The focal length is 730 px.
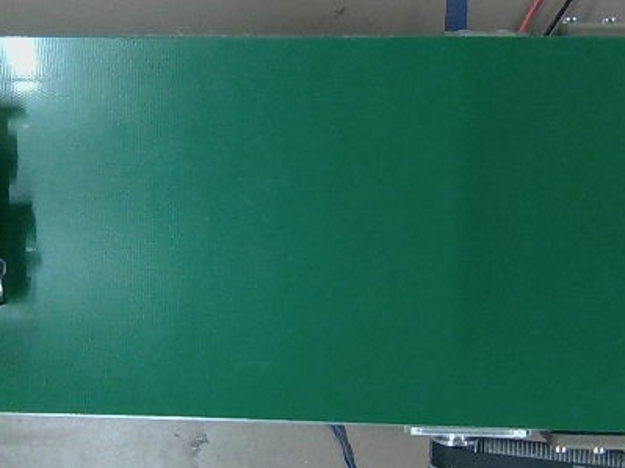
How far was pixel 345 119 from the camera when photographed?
28.3cm

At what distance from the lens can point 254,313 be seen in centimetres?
28.4

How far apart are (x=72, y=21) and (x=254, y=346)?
0.633 ft

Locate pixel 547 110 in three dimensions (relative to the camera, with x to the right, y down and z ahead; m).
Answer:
(0.089, -0.047, 0.278)

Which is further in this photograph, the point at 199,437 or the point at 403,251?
the point at 199,437

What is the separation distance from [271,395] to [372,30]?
0.181m

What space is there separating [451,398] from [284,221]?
94mm

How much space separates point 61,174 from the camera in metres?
0.290

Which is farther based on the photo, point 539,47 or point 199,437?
point 199,437

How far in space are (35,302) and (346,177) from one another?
133mm

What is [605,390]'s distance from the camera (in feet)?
0.900

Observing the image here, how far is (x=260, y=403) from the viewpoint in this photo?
0.928 ft

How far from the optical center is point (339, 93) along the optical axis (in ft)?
0.926

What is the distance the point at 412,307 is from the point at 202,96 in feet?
0.379

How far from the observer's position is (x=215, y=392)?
284mm

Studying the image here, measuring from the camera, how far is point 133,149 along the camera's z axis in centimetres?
28.8

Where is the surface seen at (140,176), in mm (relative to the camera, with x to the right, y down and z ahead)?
(-68, -23, 288)

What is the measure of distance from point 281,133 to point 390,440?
164 mm

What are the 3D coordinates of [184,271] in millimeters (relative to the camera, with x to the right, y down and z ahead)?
(-50, 15, 286)

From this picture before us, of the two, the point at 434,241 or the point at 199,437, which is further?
the point at 199,437

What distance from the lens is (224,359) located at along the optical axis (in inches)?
11.19
